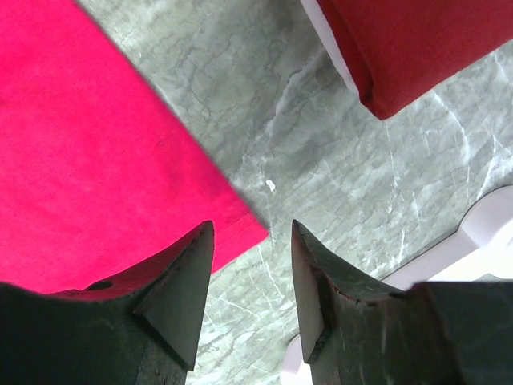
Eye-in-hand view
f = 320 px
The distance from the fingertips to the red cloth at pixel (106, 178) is 7 centimeters.
